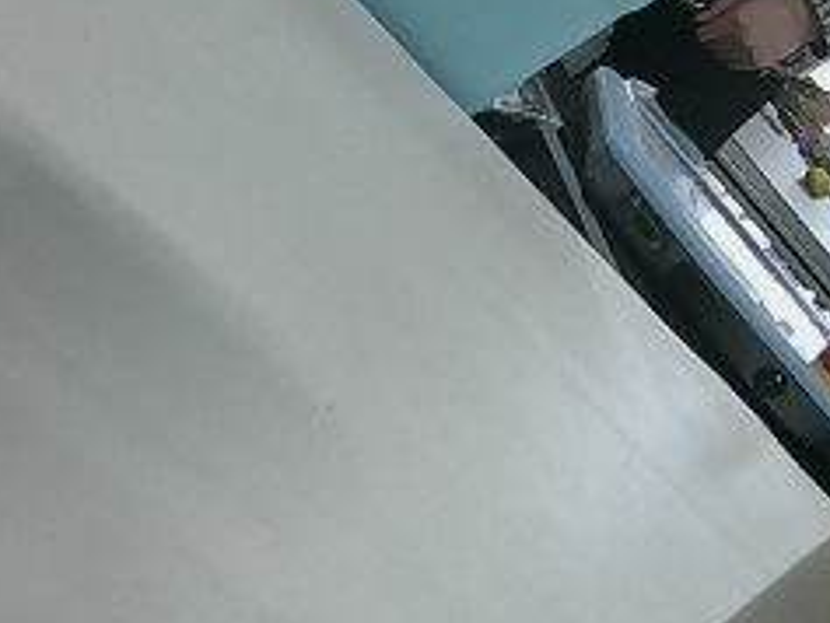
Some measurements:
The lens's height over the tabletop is 12.6 cm.
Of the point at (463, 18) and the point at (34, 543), the point at (463, 18) is higher.
